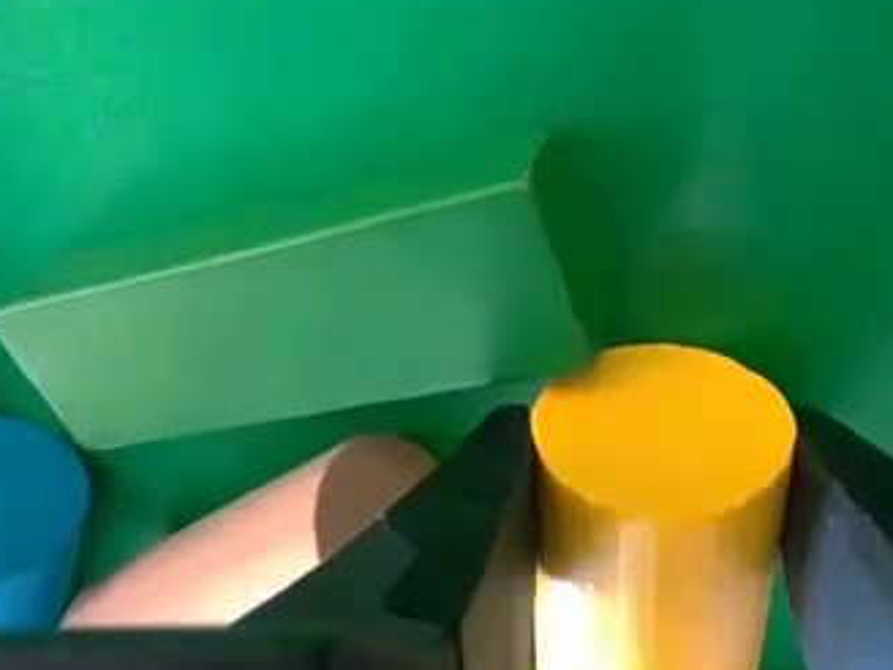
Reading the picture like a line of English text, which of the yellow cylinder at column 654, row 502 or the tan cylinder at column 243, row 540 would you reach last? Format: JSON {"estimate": "the yellow cylinder"}
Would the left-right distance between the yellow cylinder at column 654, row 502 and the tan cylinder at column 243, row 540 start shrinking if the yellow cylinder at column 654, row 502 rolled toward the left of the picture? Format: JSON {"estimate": "yes"}
